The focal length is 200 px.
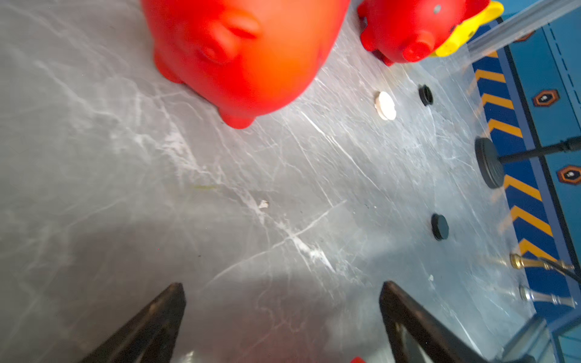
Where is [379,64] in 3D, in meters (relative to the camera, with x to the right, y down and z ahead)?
(0.137, -0.153, 0.292)

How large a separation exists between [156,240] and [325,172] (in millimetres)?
140

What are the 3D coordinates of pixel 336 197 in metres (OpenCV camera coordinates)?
(0.049, 0.016, 0.193)

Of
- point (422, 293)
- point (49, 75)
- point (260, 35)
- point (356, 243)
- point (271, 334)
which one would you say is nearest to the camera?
point (260, 35)

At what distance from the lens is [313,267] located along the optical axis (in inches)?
6.46

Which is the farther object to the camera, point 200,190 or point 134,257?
point 200,190

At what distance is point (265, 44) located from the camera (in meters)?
0.083

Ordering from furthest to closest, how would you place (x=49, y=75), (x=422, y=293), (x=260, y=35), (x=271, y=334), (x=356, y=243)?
1. (x=422, y=293)
2. (x=356, y=243)
3. (x=271, y=334)
4. (x=49, y=75)
5. (x=260, y=35)

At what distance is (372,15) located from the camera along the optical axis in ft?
0.823

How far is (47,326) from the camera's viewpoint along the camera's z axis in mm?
86

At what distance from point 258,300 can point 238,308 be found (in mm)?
14

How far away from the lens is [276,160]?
16.4 centimetres

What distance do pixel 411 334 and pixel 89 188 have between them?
6.16 inches

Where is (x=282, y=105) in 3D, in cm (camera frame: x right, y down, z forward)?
(-0.1, -3.9, 11.5)

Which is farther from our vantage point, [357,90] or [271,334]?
[357,90]

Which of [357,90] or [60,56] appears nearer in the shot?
[60,56]

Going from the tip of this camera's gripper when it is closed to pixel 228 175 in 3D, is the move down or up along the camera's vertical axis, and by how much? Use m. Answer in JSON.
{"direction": "up", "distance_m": 0.053}

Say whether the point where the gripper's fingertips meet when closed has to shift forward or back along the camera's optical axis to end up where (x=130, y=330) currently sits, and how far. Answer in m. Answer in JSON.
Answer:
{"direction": "back", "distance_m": 0.030}

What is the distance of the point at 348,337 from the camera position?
0.169 meters

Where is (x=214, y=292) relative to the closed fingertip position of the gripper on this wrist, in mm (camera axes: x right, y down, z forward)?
(-42, 14, 27)

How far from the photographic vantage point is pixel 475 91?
581mm

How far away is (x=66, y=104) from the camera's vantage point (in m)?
0.103

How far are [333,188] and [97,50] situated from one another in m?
0.188

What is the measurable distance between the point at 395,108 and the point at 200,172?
0.933 feet

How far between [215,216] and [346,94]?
0.193m

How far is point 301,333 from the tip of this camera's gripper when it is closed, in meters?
0.077

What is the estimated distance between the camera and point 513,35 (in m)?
0.595
